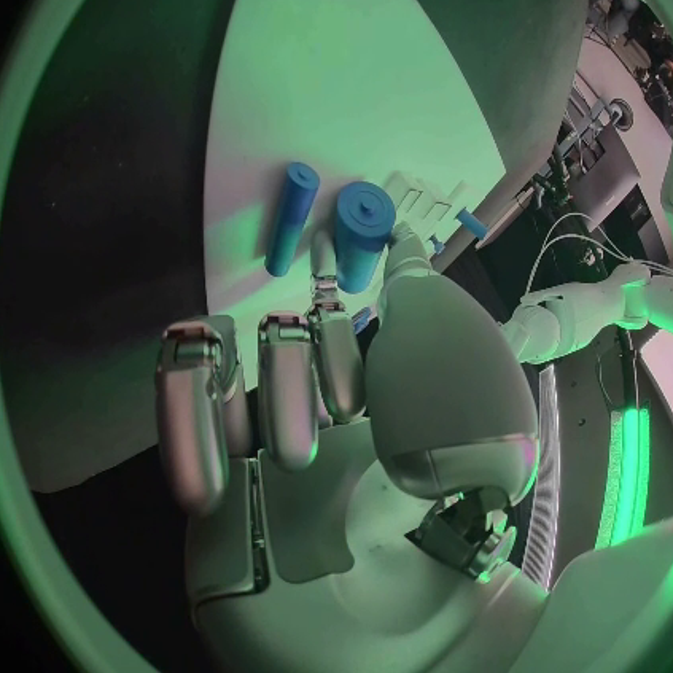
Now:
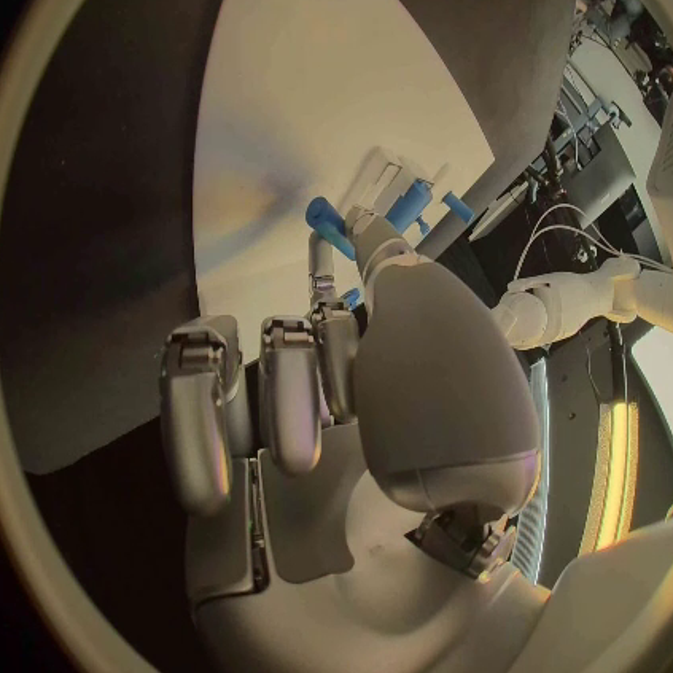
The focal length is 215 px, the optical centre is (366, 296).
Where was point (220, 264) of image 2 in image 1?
[230, 299]
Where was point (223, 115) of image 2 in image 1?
[230, 142]
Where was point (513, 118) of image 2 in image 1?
[525, 130]
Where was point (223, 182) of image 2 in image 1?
[232, 215]
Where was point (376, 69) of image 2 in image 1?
[398, 87]
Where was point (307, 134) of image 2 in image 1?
[324, 160]
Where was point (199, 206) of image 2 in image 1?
[206, 242]
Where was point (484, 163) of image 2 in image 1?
[496, 176]
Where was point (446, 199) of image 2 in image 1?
[459, 216]
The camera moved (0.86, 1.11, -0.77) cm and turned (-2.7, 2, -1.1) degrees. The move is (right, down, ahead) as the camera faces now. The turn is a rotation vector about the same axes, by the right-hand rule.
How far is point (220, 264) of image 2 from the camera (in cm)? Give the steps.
Match in image 1: (230, 299)
Lens distortion: too large to triangulate
Depth by eye ≈ 12.3 cm
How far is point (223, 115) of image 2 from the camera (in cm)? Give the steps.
Match in image 1: (230, 142)
Lens distortion: too large to triangulate
Depth by eye ≈ 6.2 cm
